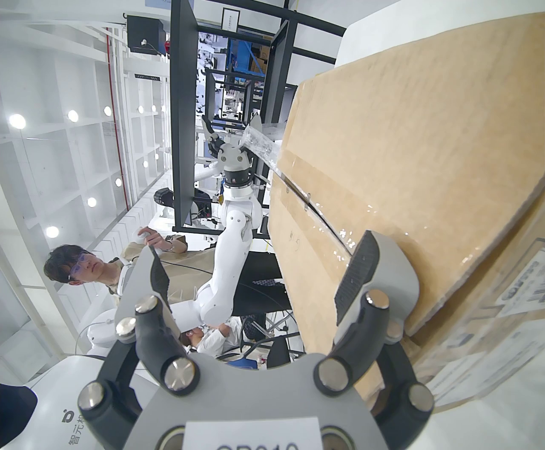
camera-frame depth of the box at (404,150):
9.5 centimeters
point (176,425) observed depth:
4.8 centimeters
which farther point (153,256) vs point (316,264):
point (316,264)
